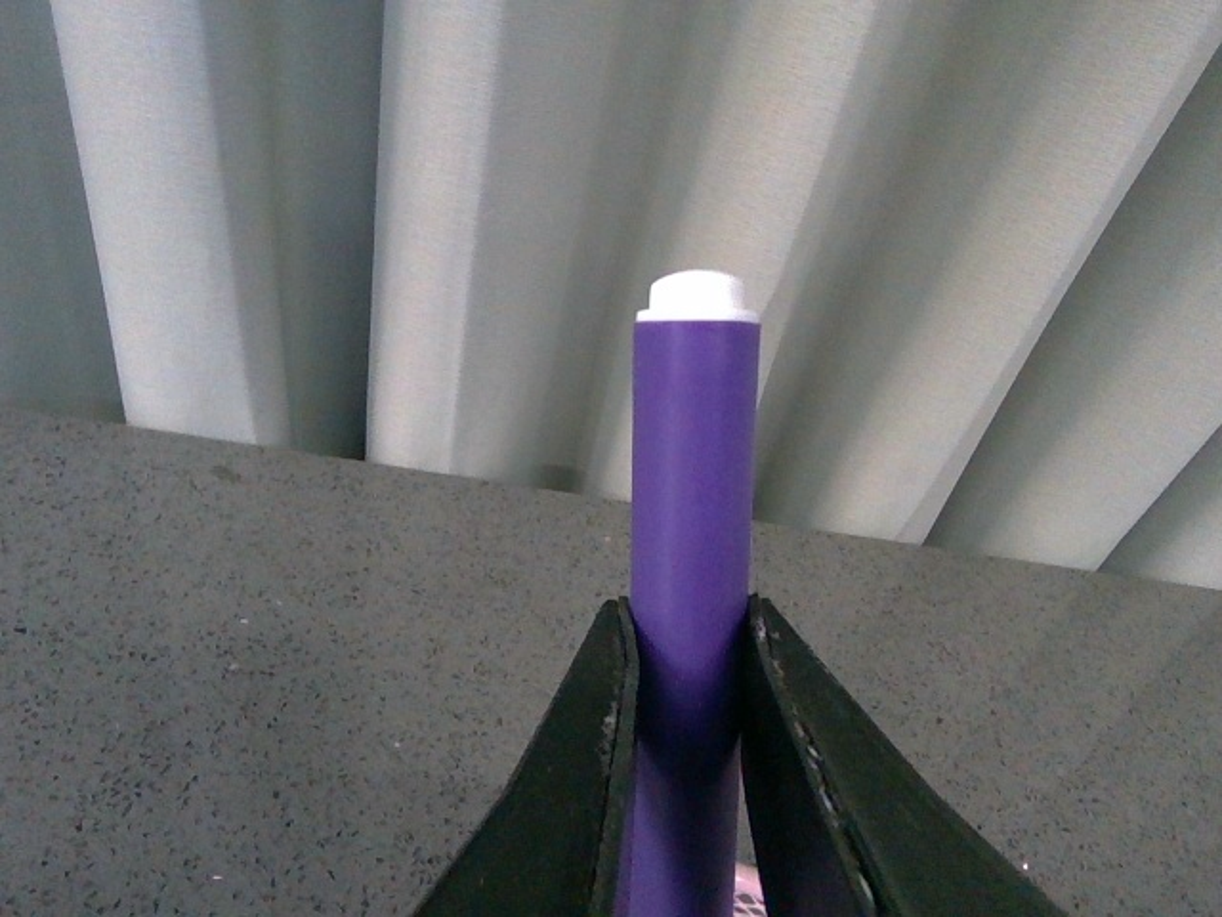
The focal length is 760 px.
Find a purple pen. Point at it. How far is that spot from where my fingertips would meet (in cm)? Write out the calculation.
Where the fingertips would meet: at (677, 630), depth ≈ 10.2 cm
Purple pen: at (697, 339), depth ≈ 8.6 cm
Forward = object depth - fingertip depth = 8.6 - 10.2 = -1.6 cm
Right of the fingertips ≈ 0.1 cm
Down from the fingertips ≈ -3.6 cm
Total distance = √(forward² + right² + down²) = √((-1.6)² + 0.1² + (-3.6)²) = 3.9 cm
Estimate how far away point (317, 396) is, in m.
0.407
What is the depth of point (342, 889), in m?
0.220
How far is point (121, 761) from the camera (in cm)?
23.6
